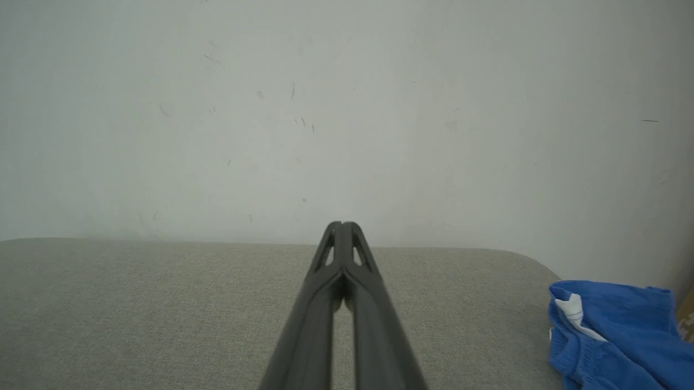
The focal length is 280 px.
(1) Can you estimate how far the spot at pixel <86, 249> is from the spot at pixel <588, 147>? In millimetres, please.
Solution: 949 millimetres
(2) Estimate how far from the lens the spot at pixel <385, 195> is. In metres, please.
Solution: 0.584 metres
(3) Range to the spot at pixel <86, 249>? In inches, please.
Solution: 18.3 inches
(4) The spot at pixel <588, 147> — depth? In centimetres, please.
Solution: 52.6 centimetres
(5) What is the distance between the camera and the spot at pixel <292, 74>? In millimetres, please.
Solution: 497 millimetres
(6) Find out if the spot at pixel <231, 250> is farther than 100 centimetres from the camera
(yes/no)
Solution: No
